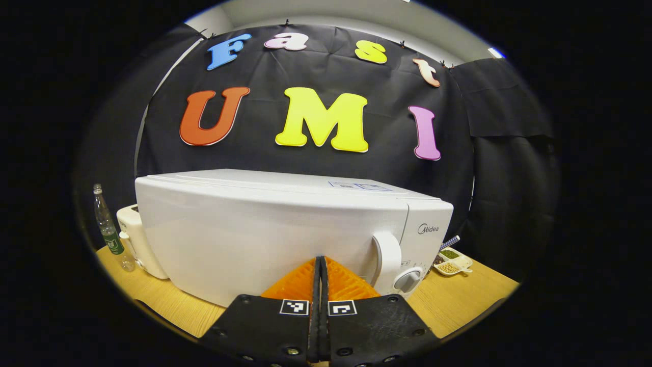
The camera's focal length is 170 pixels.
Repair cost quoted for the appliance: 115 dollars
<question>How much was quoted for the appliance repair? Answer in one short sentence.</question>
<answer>The repair was quoted at 115 dollars.</answer>
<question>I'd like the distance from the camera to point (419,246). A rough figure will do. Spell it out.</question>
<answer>Fourteen centimetres</answer>
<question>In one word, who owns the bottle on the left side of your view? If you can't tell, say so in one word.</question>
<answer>Unknown</answer>
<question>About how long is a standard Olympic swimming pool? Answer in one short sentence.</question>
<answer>An Olympic swimming pool is 50 metres long.</answer>
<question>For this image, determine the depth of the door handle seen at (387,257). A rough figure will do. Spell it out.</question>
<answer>Eleven centimetres</answer>
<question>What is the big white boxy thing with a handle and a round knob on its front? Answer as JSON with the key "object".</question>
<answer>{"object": "microwave oven"}</answer>
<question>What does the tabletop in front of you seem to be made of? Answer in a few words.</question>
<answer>Light-coloured wood</answer>
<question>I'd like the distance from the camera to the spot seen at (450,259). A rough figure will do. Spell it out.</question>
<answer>Thirty-one centimetres</answer>
